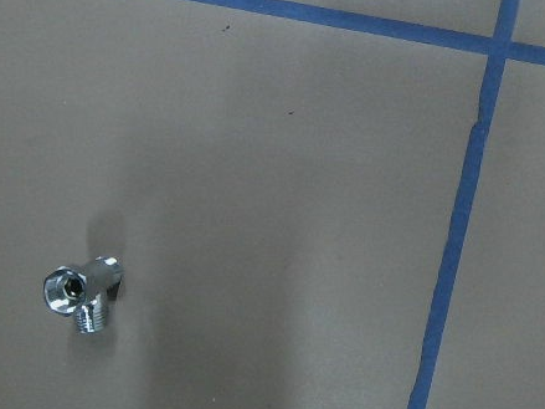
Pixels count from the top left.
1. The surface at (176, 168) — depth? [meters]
0.352 m
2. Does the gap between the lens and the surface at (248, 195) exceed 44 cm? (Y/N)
N
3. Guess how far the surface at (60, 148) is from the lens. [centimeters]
35.9 cm
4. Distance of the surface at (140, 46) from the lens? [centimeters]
35.0 cm
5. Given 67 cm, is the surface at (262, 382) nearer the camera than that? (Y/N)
Y
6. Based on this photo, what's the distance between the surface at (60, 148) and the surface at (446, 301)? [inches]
10.0 in
